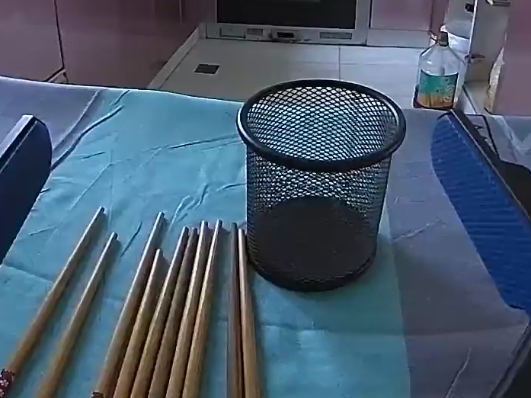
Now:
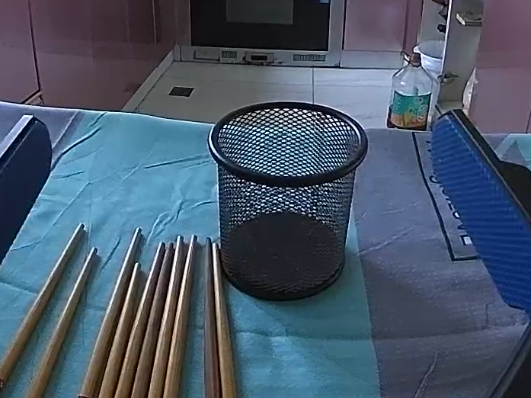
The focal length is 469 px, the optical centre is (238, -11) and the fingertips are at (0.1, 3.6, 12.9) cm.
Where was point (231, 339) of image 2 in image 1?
[256, 333]
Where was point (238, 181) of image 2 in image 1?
[267, 163]
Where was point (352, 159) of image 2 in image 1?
[389, 141]
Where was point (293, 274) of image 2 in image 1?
[323, 263]
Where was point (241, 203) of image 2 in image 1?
[269, 188]
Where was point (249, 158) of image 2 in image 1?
[278, 139]
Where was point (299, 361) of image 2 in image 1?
[327, 358]
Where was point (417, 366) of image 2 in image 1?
[449, 364]
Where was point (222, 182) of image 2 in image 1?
[249, 165]
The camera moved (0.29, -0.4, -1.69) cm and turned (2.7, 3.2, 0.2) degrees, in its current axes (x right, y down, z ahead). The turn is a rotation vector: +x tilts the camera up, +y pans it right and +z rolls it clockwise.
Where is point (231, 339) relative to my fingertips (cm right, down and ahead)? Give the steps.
In image 1: (256, 333)
Lens distortion: too large to triangulate
Depth by eye ≈ 20.4 cm
Right of the camera ≈ -0.4 cm
Down from the camera ≈ 19.1 cm
From the fingertips = (right, down, depth) − fingertips = (-0.4, 19.1, 20.4) − (0.1, 3.6, 12.9) = (-0.5, 15.5, 7.5) cm
If I closed now, would that point be between the fingertips? no
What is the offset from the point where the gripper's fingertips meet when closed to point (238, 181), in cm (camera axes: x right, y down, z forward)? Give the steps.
In image 1: (267, 163)
Lens distortion: too large to triangulate
Depth by eye ≈ 22.8 cm
Right of the camera ≈ 0.0 cm
Down from the camera ≈ 9.9 cm
From the fingertips = (right, down, depth) − fingertips = (0.0, 9.9, 22.8) − (0.1, 3.6, 12.9) = (-0.1, 6.3, 9.9) cm
If I closed now, would that point be between the fingertips? no
